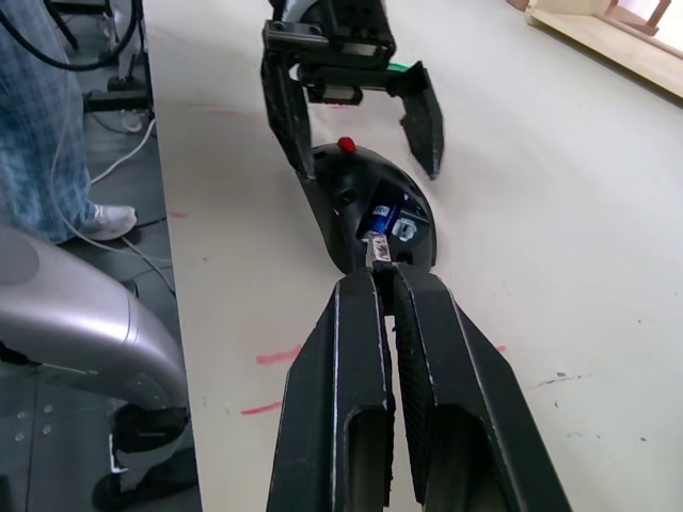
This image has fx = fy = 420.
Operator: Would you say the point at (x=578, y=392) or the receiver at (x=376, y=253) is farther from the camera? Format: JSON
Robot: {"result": "point at (x=578, y=392)"}
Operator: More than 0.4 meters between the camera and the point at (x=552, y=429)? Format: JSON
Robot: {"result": false}
